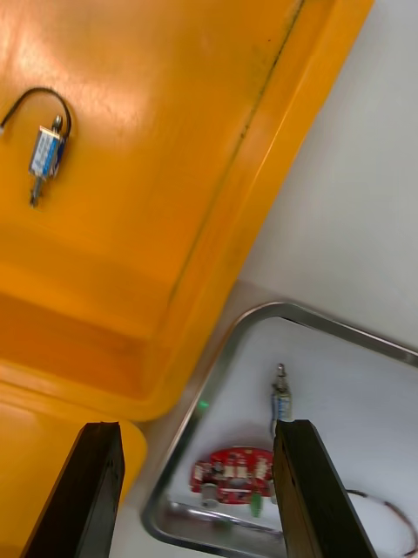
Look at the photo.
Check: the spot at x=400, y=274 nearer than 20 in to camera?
Yes.
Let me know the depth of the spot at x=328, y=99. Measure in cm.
About 23.0 cm.
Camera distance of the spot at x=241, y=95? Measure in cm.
About 22.5 cm.
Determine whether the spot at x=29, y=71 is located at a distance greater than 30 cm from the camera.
No.
